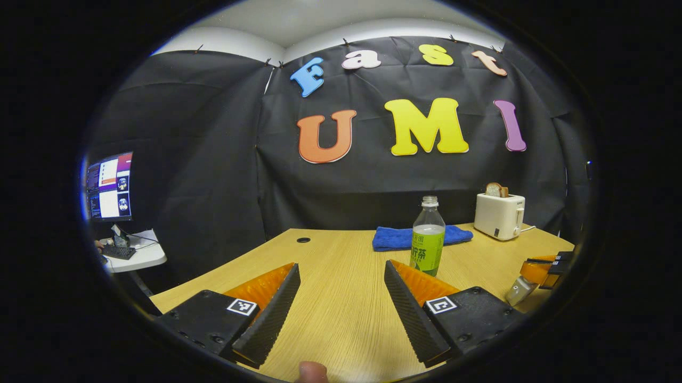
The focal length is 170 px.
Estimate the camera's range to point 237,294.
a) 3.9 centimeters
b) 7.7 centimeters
b
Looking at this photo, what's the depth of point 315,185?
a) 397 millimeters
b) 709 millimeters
b
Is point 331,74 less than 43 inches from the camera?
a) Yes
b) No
a
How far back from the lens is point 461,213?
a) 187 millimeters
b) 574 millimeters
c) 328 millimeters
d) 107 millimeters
b
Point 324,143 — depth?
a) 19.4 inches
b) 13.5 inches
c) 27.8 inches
c
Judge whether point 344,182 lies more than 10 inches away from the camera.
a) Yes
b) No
a
